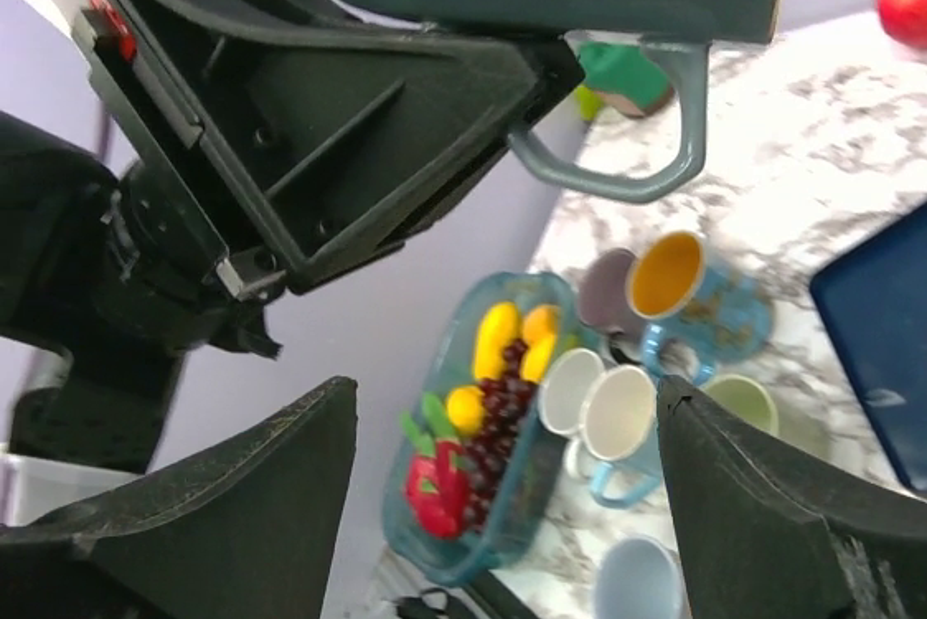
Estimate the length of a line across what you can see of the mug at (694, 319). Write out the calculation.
Real span ≈ 12.9 cm
Endpoints: (631, 270), (743, 357)
Span in the image = √((743 − 631)² + (357 − 270)²) = 142 px
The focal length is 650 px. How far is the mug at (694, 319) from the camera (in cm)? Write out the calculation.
Distance = focal length × real span ÷ span in the image = 650 × 12.9 ÷ 142 = 59.0 cm
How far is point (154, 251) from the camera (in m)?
0.213
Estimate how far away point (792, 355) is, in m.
0.571
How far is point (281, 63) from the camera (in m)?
0.170
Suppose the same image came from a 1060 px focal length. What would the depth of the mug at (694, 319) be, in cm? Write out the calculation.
Distance = focal length × real span ÷ span in the image = 1060 × 12.9 ÷ 142 = 96.3 cm
